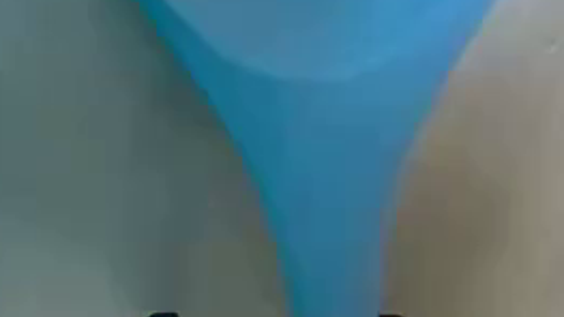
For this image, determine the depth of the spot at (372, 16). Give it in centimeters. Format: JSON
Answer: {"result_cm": 9.6}
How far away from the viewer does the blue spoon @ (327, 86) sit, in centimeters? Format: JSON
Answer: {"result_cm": 9.8}
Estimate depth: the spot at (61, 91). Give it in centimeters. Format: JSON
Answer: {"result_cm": 10.0}
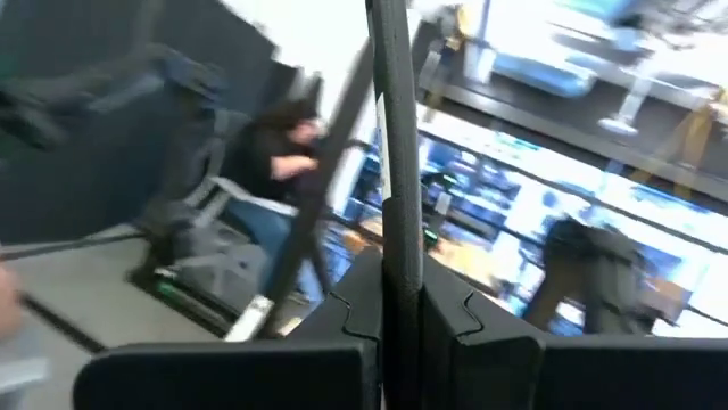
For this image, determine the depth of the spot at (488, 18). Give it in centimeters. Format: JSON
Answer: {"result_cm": 319.0}
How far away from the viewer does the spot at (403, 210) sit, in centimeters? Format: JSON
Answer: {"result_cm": 8.2}
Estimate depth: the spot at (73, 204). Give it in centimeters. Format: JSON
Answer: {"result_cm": 221.3}
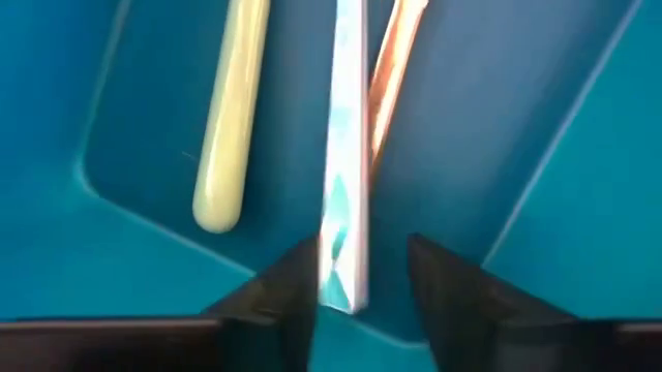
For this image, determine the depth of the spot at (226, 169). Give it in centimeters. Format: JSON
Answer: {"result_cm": 12.0}
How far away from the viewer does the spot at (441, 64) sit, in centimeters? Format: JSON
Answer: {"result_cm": 11.8}
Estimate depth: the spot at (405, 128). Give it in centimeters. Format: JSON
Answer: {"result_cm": 12.0}
